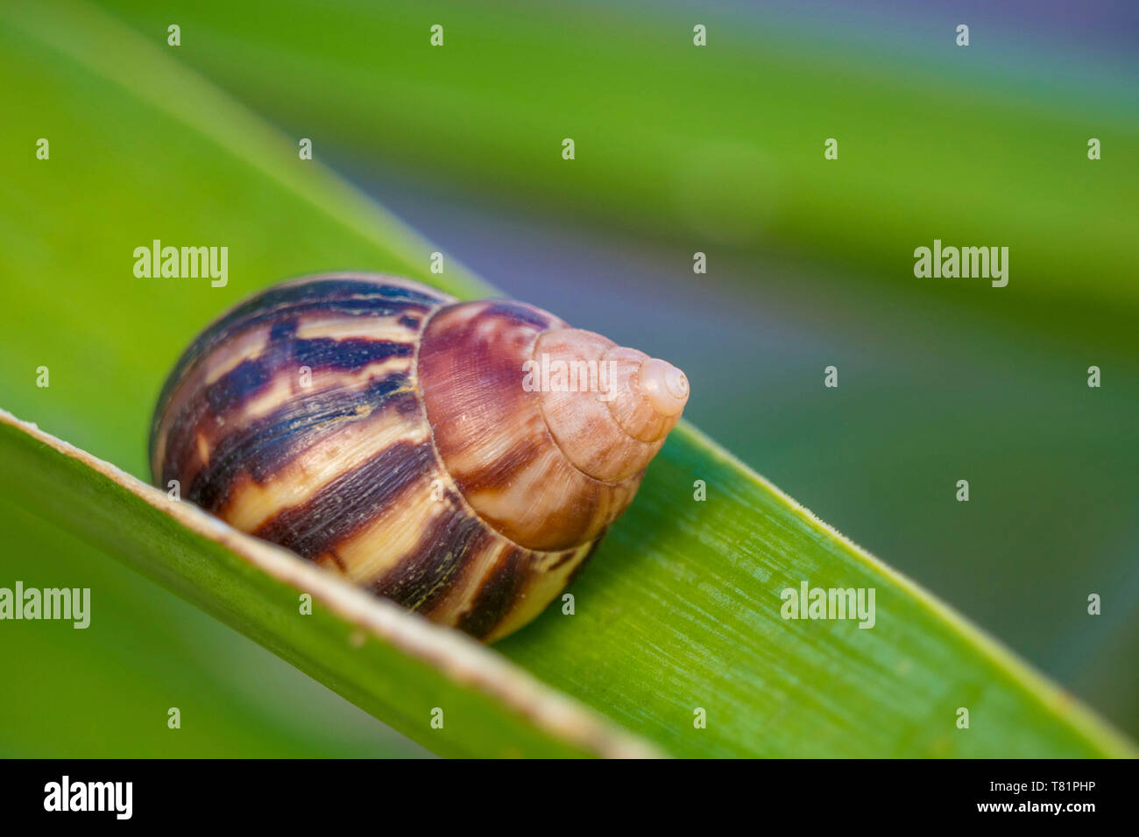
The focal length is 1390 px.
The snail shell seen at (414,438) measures 2.8 centimetres across.
